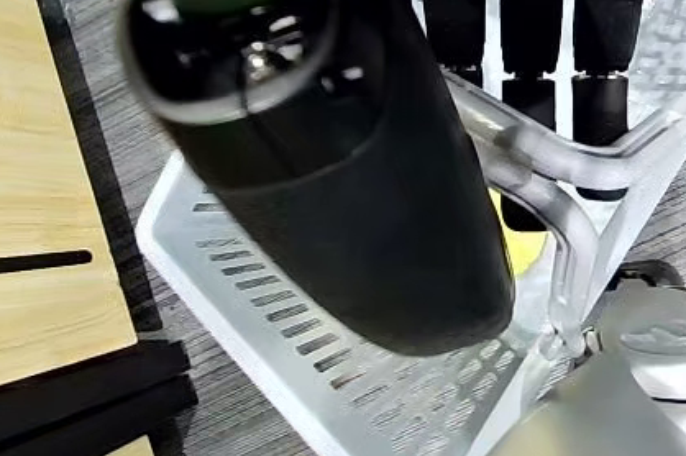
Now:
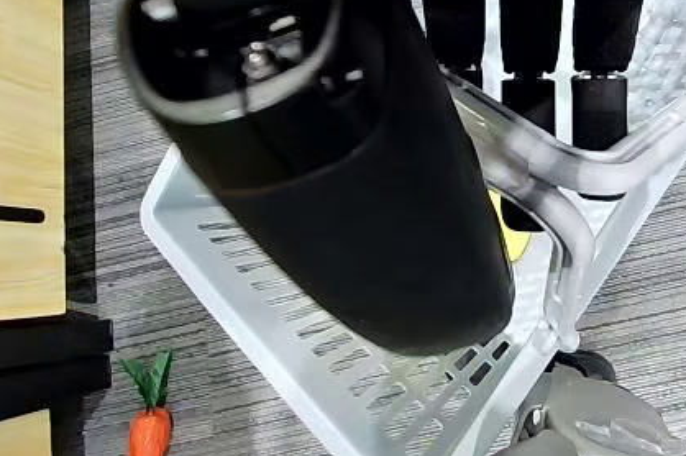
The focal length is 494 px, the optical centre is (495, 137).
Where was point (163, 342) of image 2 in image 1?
hidden
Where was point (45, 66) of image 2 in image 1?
[50, 110]
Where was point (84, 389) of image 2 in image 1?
[174, 410]
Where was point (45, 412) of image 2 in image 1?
[144, 439]
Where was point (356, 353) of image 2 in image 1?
hidden
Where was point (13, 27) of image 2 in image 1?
[8, 77]
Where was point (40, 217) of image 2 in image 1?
[87, 257]
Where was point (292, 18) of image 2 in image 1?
on the gripper
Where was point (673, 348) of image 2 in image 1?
out of view
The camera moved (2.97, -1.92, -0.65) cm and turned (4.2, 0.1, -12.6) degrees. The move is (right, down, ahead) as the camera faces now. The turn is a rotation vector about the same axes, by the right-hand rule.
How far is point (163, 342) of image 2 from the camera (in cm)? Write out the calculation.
Same point in image 1: hidden, so can't triangulate
Depth by eye ≈ 62.7 cm
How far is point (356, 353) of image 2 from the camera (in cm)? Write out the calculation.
Same point in image 1: hidden, so can't triangulate
Depth by eye ≈ 30.4 cm
